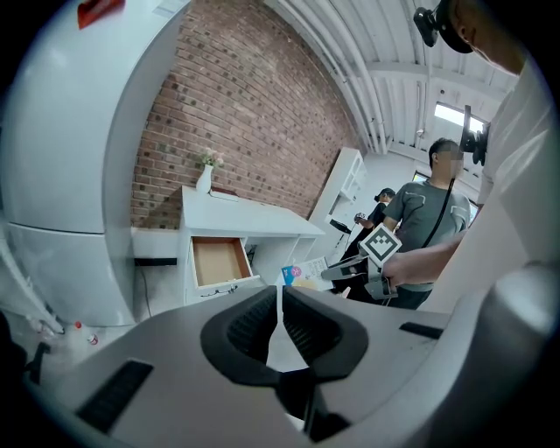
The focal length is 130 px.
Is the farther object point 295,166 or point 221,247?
point 295,166

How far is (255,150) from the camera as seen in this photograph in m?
1.193

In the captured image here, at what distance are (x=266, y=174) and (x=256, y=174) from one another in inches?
5.13

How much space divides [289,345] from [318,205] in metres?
2.122

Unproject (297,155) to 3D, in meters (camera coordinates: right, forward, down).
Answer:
(0.215, 1.603, -0.884)

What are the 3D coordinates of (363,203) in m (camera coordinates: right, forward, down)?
(2.264, 3.278, -0.539)

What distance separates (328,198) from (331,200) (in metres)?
0.072

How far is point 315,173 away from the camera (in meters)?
2.043

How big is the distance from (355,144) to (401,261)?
10.901 ft

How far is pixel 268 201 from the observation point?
166.6cm

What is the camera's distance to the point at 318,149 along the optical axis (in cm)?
180.8

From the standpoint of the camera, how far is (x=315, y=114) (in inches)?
56.26

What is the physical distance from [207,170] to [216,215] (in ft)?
1.467

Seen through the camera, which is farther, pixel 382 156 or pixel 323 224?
pixel 382 156

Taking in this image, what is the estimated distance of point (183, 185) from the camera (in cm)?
92.2

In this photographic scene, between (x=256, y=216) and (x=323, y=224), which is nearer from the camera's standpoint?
(x=256, y=216)

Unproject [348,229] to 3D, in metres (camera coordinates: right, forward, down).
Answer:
(1.165, 2.138, 0.117)

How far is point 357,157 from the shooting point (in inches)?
78.94

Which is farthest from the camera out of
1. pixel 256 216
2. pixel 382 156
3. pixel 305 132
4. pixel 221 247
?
pixel 382 156

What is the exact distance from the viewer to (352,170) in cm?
207.4

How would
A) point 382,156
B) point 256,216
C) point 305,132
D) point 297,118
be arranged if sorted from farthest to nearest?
point 382,156
point 305,132
point 297,118
point 256,216

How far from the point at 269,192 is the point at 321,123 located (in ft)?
4.170

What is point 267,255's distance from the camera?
4.989 feet
